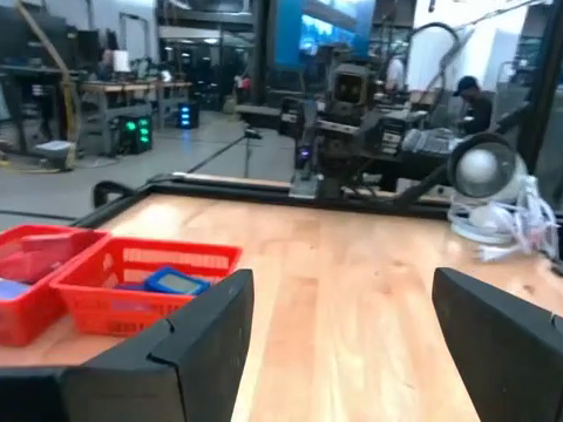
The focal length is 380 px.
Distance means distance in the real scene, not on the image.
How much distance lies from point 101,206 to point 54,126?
395.3 centimetres

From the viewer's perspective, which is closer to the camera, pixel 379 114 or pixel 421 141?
pixel 379 114

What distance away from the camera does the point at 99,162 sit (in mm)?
4034

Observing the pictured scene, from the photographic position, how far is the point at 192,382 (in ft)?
0.214

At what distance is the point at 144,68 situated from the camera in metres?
4.892

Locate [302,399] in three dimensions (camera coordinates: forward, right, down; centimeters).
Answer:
(30.0, 1.7, 15.1)

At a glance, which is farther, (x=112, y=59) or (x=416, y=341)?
(x=112, y=59)

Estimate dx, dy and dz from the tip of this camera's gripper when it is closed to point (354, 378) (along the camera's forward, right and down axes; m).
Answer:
(0.216, 0.047, 0.125)

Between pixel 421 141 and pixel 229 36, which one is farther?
pixel 229 36

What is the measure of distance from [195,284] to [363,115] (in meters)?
0.315

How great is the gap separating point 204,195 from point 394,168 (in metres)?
0.486

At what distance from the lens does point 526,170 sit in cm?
61.2

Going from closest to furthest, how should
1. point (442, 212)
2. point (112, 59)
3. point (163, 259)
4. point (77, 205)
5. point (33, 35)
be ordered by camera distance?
point (163, 259) → point (442, 212) → point (77, 205) → point (33, 35) → point (112, 59)

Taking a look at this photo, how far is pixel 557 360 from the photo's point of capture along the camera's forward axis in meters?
0.057

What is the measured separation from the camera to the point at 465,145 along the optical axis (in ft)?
2.022

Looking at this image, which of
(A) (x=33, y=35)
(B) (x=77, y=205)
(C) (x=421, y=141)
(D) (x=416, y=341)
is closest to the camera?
(D) (x=416, y=341)

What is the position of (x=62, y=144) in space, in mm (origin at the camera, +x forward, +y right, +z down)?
(3840, -2126, -646)

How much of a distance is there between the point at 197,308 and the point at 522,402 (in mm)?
65

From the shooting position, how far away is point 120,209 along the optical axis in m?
0.669

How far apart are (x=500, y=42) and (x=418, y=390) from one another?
4.829 m

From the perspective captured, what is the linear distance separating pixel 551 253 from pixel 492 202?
0.409ft

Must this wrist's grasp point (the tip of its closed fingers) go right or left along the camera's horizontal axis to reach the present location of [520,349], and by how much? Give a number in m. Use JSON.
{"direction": "right", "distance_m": 0.026}

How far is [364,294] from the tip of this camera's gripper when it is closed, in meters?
0.365

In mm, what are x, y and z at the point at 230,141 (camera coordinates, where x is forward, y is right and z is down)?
(4678, -610, -846)

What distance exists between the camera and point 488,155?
0.599 metres

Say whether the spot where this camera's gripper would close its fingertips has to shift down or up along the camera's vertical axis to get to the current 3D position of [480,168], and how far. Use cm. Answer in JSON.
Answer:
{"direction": "up", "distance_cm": 9.1}

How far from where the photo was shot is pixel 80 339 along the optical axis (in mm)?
356
